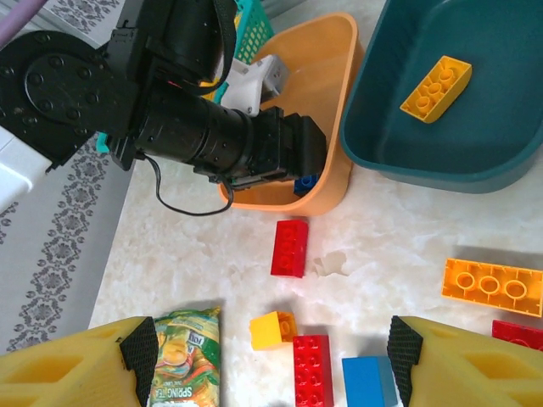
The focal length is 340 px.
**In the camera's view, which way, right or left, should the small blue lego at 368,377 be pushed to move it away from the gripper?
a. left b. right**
b. right

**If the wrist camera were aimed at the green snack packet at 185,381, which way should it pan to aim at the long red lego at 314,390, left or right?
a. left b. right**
b. right

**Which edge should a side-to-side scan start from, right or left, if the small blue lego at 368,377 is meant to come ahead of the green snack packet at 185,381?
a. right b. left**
a. right

